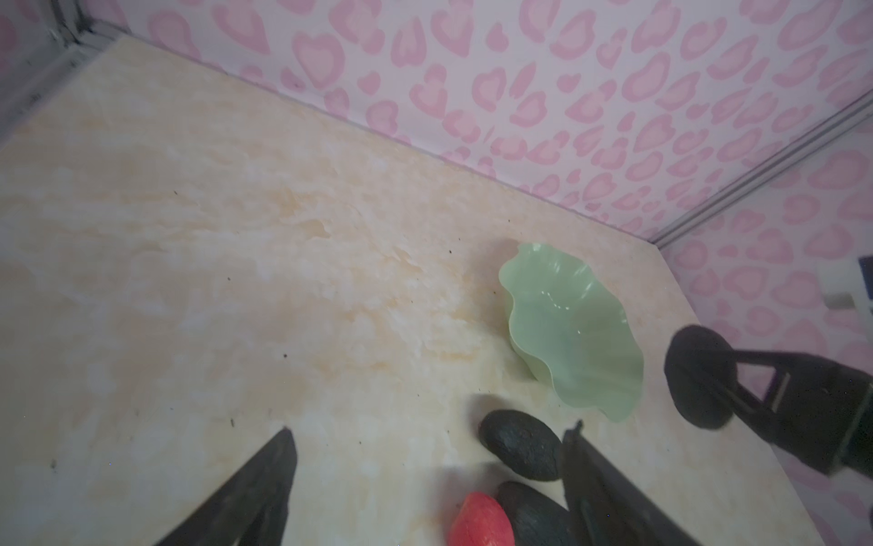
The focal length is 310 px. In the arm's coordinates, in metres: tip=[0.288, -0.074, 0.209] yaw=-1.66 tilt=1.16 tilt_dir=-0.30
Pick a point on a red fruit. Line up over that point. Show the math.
Red fruit: pixel (480, 528)
Where the gripper would land: (310, 492)
Gap right in the image ≈ 0.122 m
Gap up in the image ≈ -0.021 m
Image right, in the arm's axes = (cos(yaw), sin(yaw)) = (cos(-1.66), sin(-1.66)) = (-0.089, -0.996)
Image up, in the arm's axes = (-sin(yaw), cos(yaw)) = (0.996, -0.089)
Move = gap right * image right + gap up * image up = 0.122 * (-0.089, -0.996) + (-0.021) * (0.996, -0.089) = (-0.032, -0.120) m
Goal = tip + move = (0.288, -0.074) + (-0.032, -0.120) = (0.256, -0.194) m
Length of the move = sqrt((-0.032)^2 + (-0.120)^2) = 0.124 m
Lined up before moving (within 0.02 m)? 0.124 >= 0.02, so no
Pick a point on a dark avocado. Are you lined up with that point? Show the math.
Dark avocado: pixel (516, 437)
Where the gripper would land: (310, 492)
Gap right in the image ≈ 0.174 m
Gap up in the image ≈ 0.042 m
Image right, in the arm's axes = (cos(yaw), sin(yaw)) = (cos(-1.66), sin(-1.66)) = (-0.089, -0.996)
Image up, in the arm's axes = (-sin(yaw), cos(yaw)) = (0.996, -0.089)
Move = gap right * image right + gap up * image up = 0.174 * (-0.089, -0.996) + 0.042 * (0.996, -0.089) = (0.026, -0.177) m
Goal = tip + move = (0.288, -0.074) + (0.026, -0.177) = (0.314, -0.251) m
Length of the move = sqrt(0.026^2 + (-0.177)^2) = 0.179 m
Lined up (within 0.02 m)? 0.179 >= 0.02, so no
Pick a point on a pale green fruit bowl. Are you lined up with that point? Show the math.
Pale green fruit bowl: pixel (571, 336)
Where the gripper would land: (310, 492)
Gap right in the image ≈ 0.339 m
Gap up in the image ≈ 0.186 m
Image right, in the arm's axes = (cos(yaw), sin(yaw)) = (cos(-1.66), sin(-1.66)) = (-0.089, -0.996)
Image up, in the arm's axes = (-sin(yaw), cos(yaw)) = (0.996, -0.089)
Move = gap right * image right + gap up * image up = 0.339 * (-0.089, -0.996) + 0.186 * (0.996, -0.089) = (0.155, -0.354) m
Goal = tip + move = (0.288, -0.074) + (0.155, -0.354) = (0.443, -0.428) m
Length of the move = sqrt(0.155^2 + (-0.354)^2) = 0.386 m
Lined up (within 0.02 m)? 0.386 >= 0.02, so no
